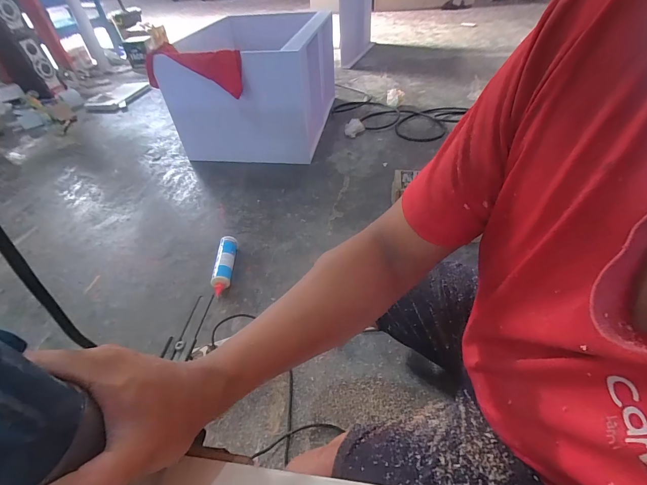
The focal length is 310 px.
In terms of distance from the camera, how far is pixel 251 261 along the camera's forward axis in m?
1.21

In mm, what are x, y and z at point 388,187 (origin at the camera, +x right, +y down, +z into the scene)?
(317, -270, 1512)

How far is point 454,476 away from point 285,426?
517 millimetres

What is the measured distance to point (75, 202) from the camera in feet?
5.48

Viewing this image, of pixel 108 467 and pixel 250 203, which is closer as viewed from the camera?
pixel 108 467

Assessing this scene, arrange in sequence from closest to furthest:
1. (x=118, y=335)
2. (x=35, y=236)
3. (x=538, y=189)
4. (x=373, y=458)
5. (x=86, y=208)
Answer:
(x=538, y=189) < (x=373, y=458) < (x=118, y=335) < (x=35, y=236) < (x=86, y=208)

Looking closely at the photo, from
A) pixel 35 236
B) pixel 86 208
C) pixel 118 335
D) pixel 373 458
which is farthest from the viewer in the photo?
pixel 86 208

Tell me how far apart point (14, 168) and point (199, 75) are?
1.64 m

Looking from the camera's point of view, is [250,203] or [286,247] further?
[250,203]

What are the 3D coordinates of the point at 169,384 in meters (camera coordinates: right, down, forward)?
(-0.111, 0.102, 0.223)

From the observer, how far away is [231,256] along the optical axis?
3.826 ft

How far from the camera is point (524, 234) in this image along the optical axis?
9.69 inches

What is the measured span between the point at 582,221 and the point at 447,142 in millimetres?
139

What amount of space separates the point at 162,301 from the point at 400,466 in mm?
981

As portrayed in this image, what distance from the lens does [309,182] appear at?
1579 mm

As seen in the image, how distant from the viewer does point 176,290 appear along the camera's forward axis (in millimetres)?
1126

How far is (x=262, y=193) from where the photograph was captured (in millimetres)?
1540

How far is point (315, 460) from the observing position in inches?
16.99

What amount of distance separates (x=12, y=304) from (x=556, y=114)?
5.300ft

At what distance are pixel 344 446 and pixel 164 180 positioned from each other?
174.9 centimetres

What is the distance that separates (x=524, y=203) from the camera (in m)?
0.24

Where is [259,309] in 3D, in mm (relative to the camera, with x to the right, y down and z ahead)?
(-216, 225, 1051)
